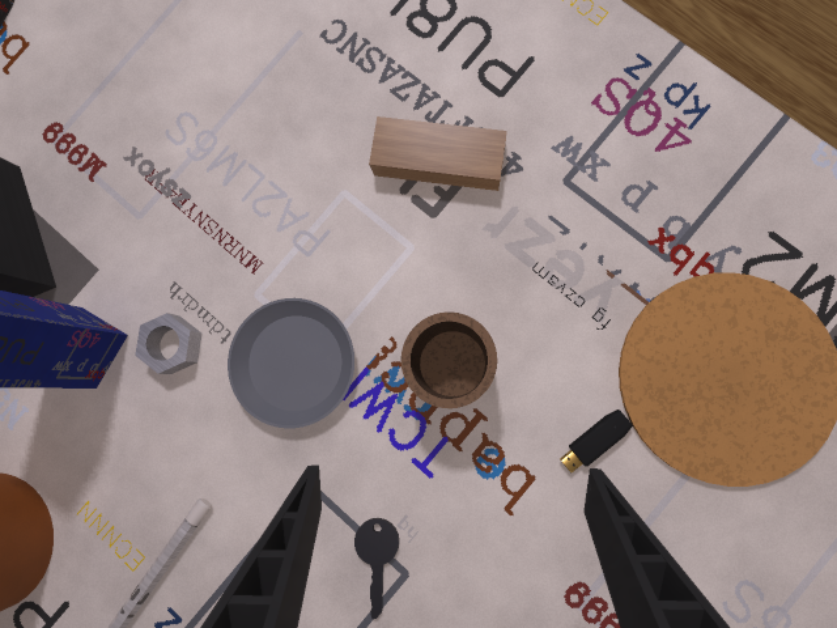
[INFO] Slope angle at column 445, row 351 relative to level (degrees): 0
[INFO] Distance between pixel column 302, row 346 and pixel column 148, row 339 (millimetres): 75
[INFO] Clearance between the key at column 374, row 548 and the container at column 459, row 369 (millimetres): 61
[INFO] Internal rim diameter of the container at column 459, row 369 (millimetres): 32
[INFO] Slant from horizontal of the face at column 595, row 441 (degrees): 1
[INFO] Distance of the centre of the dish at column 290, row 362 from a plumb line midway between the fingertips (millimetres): 92
